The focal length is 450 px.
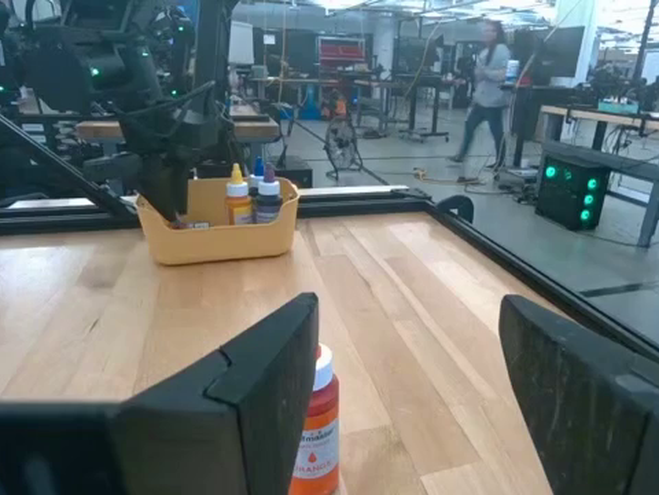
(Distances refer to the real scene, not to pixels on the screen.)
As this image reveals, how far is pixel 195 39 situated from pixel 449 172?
4.06 m

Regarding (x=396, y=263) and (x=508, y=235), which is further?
(x=508, y=235)

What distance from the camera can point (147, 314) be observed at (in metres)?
0.47

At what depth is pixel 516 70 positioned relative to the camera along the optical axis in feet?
12.73

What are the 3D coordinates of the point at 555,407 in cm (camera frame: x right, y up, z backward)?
(4.0, -2.9, -7.6)

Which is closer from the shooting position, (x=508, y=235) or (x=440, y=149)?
(x=508, y=235)

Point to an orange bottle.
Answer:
(316, 418)

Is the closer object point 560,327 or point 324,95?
point 560,327

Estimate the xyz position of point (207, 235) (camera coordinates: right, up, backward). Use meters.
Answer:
(-0.149, 0.015, -0.567)

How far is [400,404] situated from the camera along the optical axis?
34.1 centimetres

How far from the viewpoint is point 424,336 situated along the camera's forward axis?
431 millimetres

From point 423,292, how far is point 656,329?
6.954ft

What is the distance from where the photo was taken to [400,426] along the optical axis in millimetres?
319

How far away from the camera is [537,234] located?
10.501ft

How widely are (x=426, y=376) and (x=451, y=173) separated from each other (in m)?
4.24

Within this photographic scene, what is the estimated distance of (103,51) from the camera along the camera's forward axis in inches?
18.36

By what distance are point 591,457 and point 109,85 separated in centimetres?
52.4

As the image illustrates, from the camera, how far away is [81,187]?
693mm
